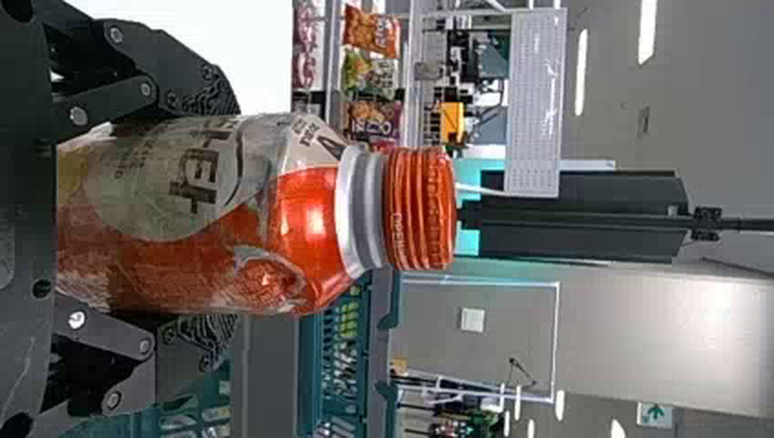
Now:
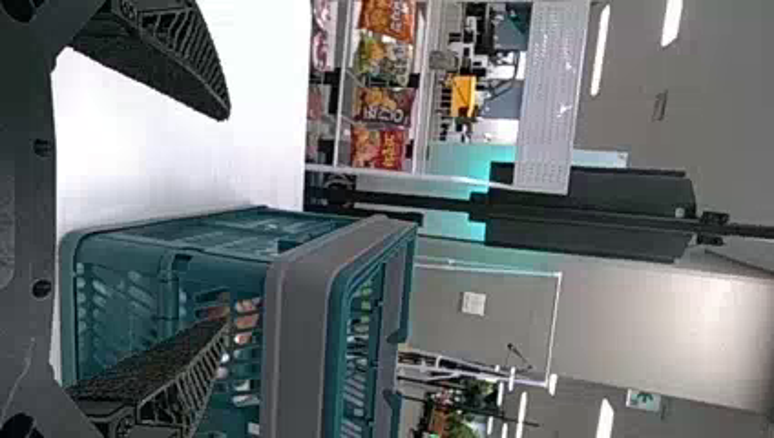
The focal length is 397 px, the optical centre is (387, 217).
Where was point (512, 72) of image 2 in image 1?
[497, 98]
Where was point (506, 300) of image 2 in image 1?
[505, 314]
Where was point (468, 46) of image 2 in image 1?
[454, 74]
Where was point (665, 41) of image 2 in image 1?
[641, 58]
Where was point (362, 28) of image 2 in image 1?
[347, 44]
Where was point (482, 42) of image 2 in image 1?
[467, 71]
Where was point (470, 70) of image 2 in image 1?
[457, 97]
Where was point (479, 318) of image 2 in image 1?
[478, 335]
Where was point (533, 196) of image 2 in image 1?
[525, 201]
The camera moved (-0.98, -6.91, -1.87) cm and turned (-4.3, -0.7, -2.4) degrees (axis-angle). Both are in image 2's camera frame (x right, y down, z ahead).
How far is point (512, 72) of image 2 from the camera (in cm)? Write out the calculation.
Same point in image 1: (497, 98)
Lens distortion: small
Corrected for the turn = (497, 98) rotated by (4.3, 0.7, 2.4) degrees = (511, 69)
Parallax in y = 69 − 72 = -3 px, too small to triangulate
Depth ≈ 864.0 cm
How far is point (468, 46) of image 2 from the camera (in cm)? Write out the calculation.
Same point in image 1: (454, 74)
Lens distortion: small
Corrected for the turn = (454, 74) rotated by (4.3, 0.7, 2.4) degrees = (468, 42)
Parallax in y = 42 − 46 = -4 px, too small to triangulate
Depth ≈ 863.4 cm
